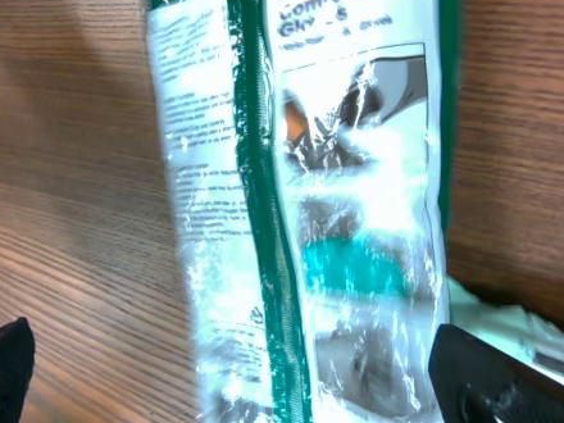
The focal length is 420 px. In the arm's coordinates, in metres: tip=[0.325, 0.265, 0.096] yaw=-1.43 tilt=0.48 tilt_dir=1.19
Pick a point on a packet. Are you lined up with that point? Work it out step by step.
Packet: at (322, 76)
Going straight down, the gripper lands at: (316, 243)
Gap right in the picture ≈ -0.001 m
Gap up in the picture ≈ 0.065 m
Picture right, in the arm's axes = (cos(yaw), sin(yaw)) = (cos(-1.43), sin(-1.43)) = (0.140, -0.990)
Picture up, in the arm's axes = (-sin(yaw), cos(yaw)) = (0.990, 0.140)
Move = gap right × picture right + gap up × picture up = -0.001 × (0.140, -0.990) + 0.065 × (0.990, 0.140) = (0.064, 0.010) m
Goal = tip + move = (0.325, 0.265) + (0.064, 0.010) = (0.389, 0.275) m
Distance to move = √(0.064² + 0.010²) = 0.065 m
Lined up (within 0.02 m)? 0.065 ≥ 0.02, so no
